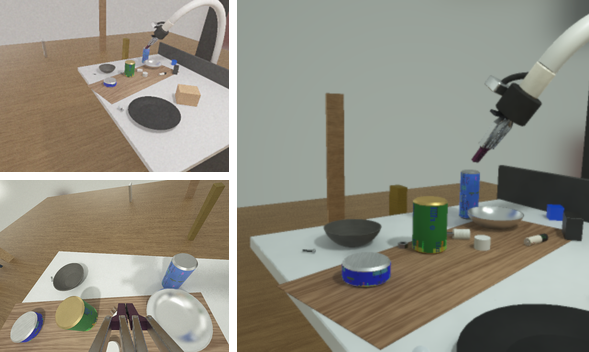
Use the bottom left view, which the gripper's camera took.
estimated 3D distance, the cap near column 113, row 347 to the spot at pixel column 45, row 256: 92.9 in
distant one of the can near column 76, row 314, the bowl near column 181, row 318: the bowl
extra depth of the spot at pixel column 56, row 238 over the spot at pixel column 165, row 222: 15.6 in
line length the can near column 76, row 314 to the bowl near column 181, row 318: 11.1 in
